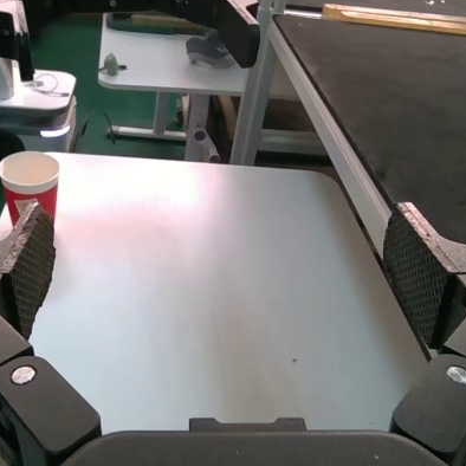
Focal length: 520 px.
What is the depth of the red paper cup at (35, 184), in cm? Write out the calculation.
Physical span ≈ 8.0 cm
Edges: (3, 191), (58, 180)
Span in pixels = √((58 - 3)² + (191 - 180)²) = 56 px
Depth = focal length × physical span / span in pixels = 520 × 8.0 / 56 = 74.3 cm
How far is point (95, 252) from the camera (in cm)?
72.7
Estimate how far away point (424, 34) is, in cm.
107.3
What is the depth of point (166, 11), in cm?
32.3
